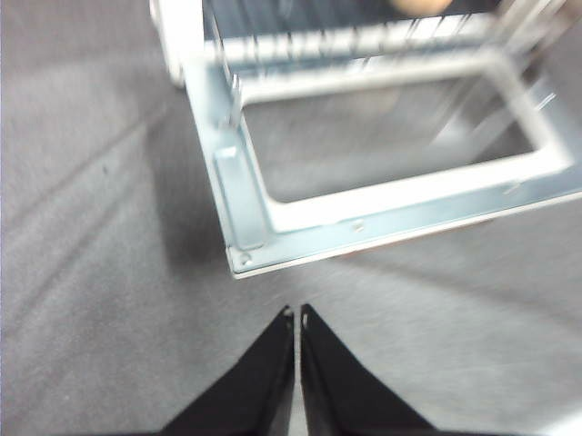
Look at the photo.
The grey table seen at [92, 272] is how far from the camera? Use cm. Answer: Estimated at 26.8 cm.
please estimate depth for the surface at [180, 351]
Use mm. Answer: 257 mm.
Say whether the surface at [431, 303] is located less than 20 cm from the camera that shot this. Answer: No.
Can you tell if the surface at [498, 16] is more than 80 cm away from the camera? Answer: No.
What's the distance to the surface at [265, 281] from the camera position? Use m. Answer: It's about 0.282 m away.
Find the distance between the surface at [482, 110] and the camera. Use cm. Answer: It's roughly 37.0 cm from the lens.
